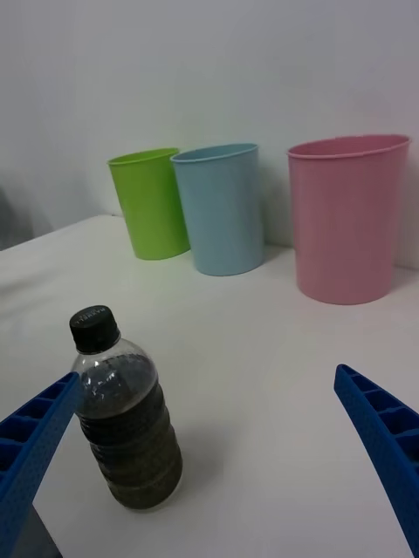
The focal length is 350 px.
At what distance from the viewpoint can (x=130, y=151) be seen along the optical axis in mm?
960

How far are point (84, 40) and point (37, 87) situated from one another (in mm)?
358

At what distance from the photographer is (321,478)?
296mm

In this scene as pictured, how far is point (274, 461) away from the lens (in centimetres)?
31.6

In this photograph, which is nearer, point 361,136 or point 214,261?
point 361,136

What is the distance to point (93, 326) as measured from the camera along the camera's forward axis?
0.755 feet

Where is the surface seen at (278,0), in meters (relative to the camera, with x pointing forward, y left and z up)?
(0.540, -0.116, 0.449)

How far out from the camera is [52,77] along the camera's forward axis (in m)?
1.045

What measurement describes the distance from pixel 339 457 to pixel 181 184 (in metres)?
0.487

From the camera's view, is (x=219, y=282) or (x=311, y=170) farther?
(x=219, y=282)

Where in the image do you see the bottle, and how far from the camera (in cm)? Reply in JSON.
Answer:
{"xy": [122, 419], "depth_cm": 24.4}

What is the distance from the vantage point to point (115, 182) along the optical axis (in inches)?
29.23

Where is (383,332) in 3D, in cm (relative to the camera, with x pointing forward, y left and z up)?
(45.2, -23.6, -6.8)

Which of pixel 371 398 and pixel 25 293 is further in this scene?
pixel 25 293

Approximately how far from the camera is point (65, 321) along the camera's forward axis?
602mm

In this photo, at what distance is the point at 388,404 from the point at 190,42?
0.769m

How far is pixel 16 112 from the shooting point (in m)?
1.317

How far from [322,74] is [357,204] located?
254 millimetres
